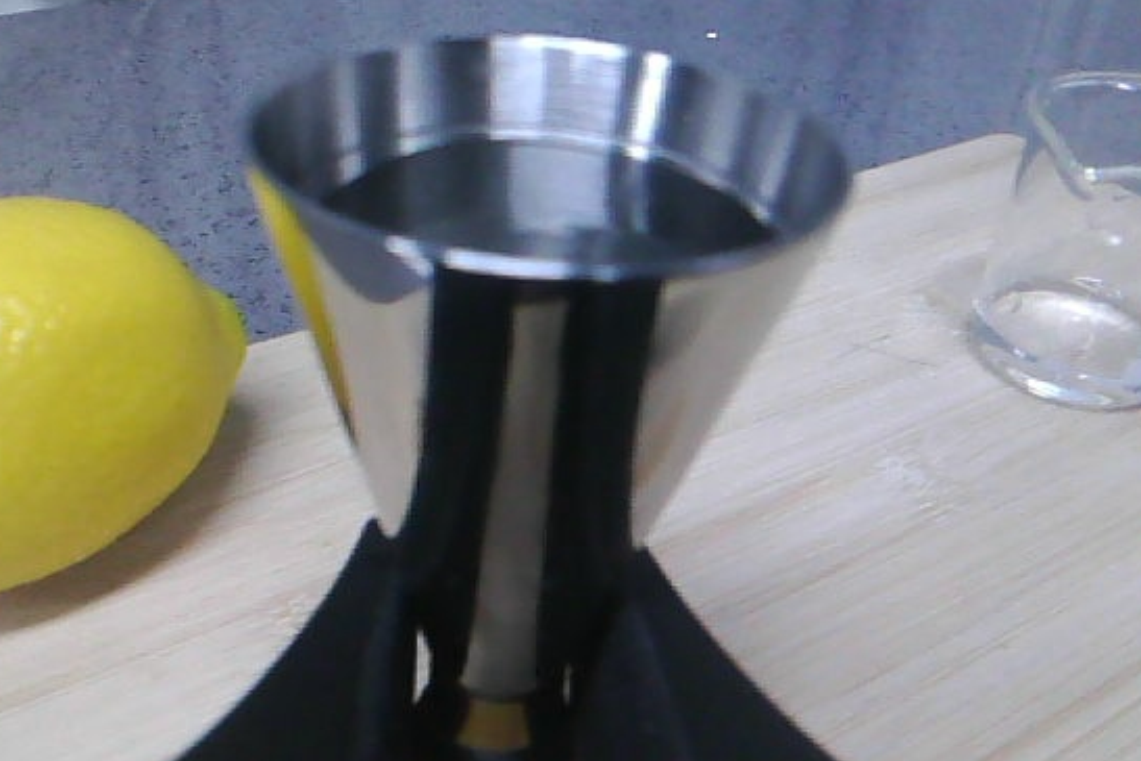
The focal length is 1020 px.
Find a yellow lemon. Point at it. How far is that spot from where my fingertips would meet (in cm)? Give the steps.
Where the fingertips would meet: pixel (500, 596), depth ≈ 11.6 cm
Yellow lemon: pixel (3, 390), depth ≈ 15.5 cm
Ahead = object depth - fingertip depth = 15.5 - 11.6 = 3.9 cm
Right of the fingertips ≈ -7.4 cm
Down from the fingertips ≈ -2.0 cm
Straight-line distance = sqrt(ahead^2 + right^2 + down^2) = sqrt(3.9^2 + (-7.4)^2 + (-2.0)^2) = 8.6 cm
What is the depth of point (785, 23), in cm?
48.7
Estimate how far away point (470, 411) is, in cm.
6.7
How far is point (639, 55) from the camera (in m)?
0.097
